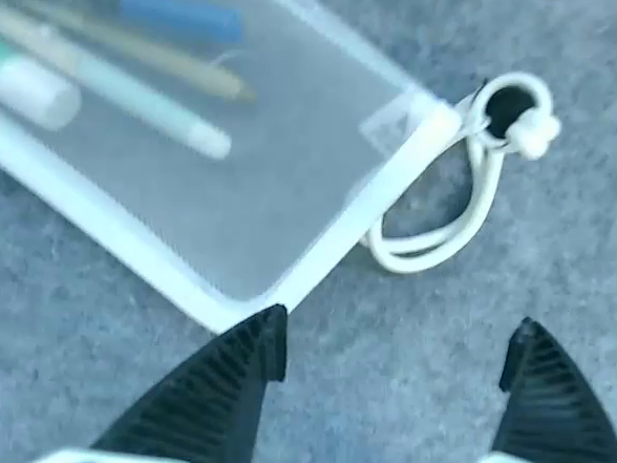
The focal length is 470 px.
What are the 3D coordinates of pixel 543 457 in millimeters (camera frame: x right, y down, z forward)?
(37, 35, 73)

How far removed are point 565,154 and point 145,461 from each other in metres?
0.18

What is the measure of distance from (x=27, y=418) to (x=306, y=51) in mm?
206

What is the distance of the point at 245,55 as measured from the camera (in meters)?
0.18

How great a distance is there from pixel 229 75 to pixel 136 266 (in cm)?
8.5

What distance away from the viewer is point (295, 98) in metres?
0.19

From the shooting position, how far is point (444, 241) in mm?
192

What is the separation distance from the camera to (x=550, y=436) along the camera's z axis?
0.08 m

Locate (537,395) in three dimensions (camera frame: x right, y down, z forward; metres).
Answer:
(0.042, 0.030, 0.086)

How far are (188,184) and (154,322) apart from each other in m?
0.06

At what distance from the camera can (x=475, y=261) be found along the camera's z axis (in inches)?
7.67

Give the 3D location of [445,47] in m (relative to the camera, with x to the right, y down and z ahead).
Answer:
(0.052, -0.070, 0.178)

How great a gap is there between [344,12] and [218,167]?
0.08 metres

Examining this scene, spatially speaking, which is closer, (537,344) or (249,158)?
(537,344)

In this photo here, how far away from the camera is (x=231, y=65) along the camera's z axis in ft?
0.60

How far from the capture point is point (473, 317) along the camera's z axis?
0.20 meters

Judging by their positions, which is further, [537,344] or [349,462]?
[349,462]

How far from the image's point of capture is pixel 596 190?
18.5 cm

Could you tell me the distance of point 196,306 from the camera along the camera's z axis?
7.66 inches

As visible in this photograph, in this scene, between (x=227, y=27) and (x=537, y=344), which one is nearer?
(x=537, y=344)

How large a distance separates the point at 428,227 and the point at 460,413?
3.32 inches
